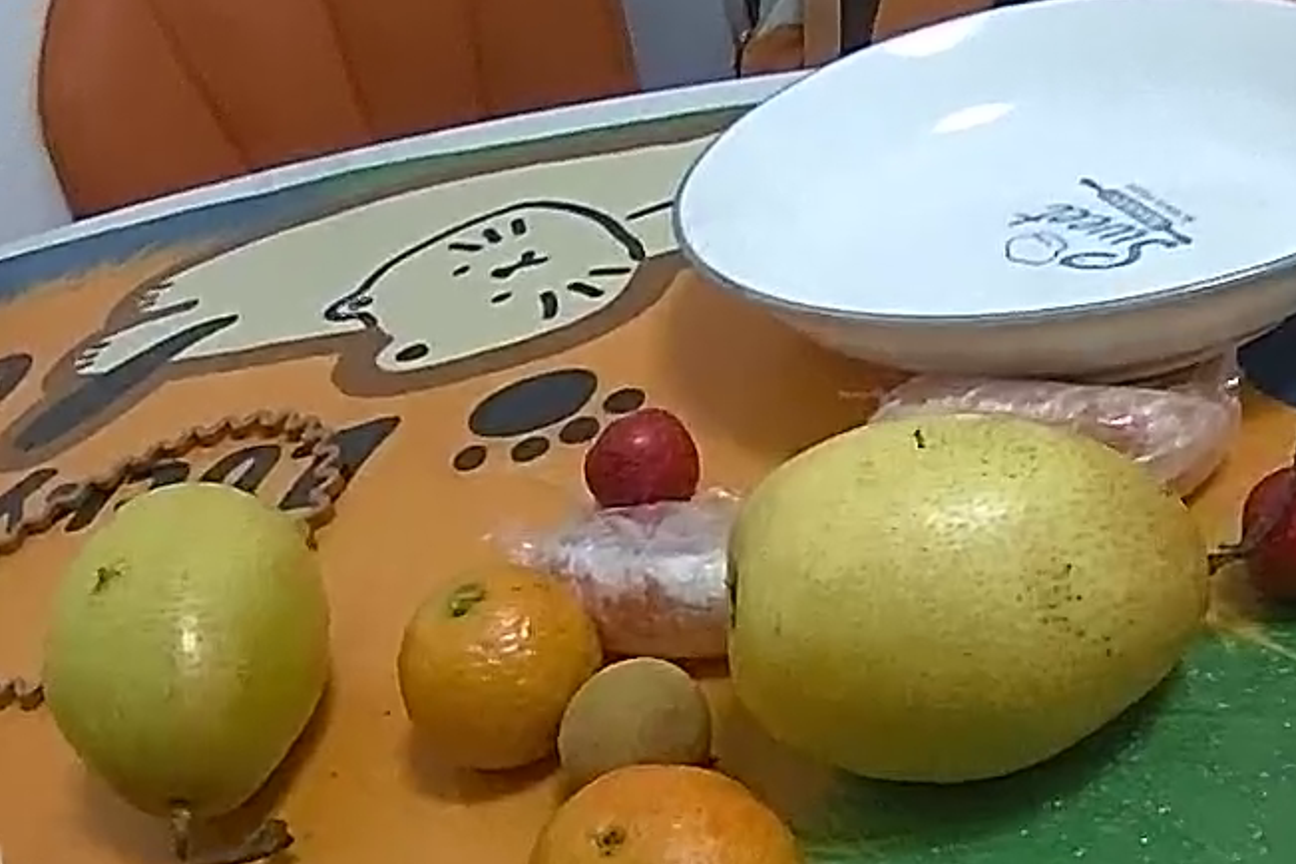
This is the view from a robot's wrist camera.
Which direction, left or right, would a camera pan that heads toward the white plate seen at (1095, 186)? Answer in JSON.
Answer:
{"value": "right"}
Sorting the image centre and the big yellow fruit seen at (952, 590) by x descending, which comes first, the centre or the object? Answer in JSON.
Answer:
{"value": "the object"}
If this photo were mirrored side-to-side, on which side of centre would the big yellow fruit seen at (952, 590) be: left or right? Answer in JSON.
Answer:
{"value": "left"}
